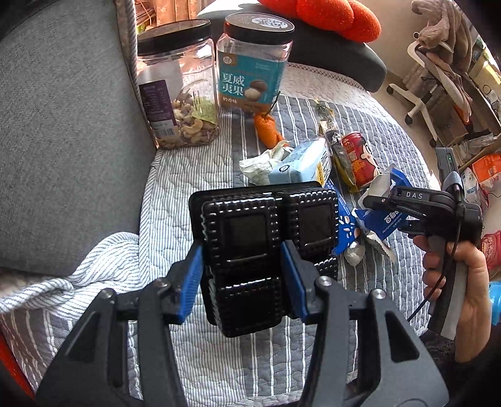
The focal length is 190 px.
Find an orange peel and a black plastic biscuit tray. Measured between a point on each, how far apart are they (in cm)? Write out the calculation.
Orange peel: at (266, 130), depth ≈ 26.2 cm
Black plastic biscuit tray: at (266, 247), depth ≈ 11.5 cm
Gap across the image ≈ 12.8 cm
Depth gap = 26.2 − 11.5 = 14.7 cm
Straight-line distance = √(gap across the image² + depth gap²) = √(12.8² + 14.7²) = 19.5 cm
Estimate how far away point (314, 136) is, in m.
0.299
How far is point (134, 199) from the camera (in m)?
0.192
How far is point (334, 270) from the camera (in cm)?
13.0
